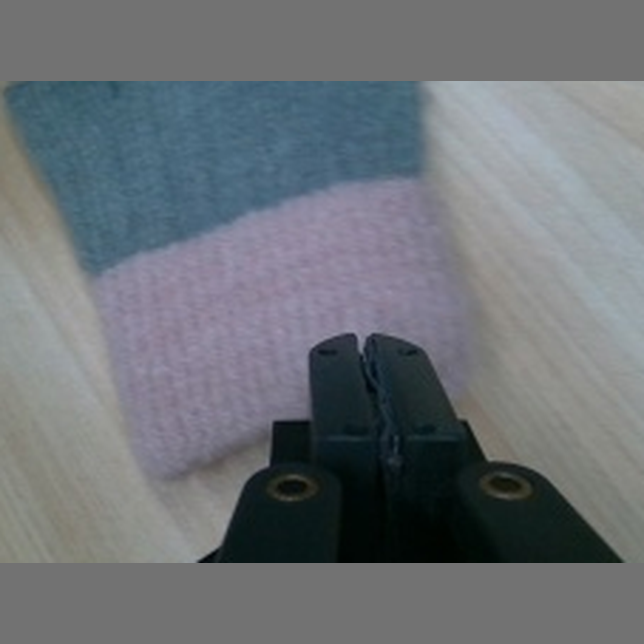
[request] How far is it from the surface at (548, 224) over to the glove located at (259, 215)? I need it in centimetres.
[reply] approximately 7 cm
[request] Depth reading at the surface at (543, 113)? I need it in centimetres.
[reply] approximately 15 cm
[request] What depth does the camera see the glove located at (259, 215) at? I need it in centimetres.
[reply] approximately 14 cm
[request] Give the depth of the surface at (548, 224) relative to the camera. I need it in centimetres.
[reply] approximately 15 cm
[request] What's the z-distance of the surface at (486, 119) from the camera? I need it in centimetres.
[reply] approximately 15 cm
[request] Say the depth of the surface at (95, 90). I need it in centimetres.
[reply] approximately 16 cm
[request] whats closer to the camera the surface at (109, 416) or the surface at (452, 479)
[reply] the surface at (452, 479)
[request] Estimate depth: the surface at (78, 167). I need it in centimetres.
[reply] approximately 16 cm
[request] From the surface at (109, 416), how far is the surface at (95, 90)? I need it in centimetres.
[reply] approximately 8 cm
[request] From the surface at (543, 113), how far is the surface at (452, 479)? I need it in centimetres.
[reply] approximately 11 cm
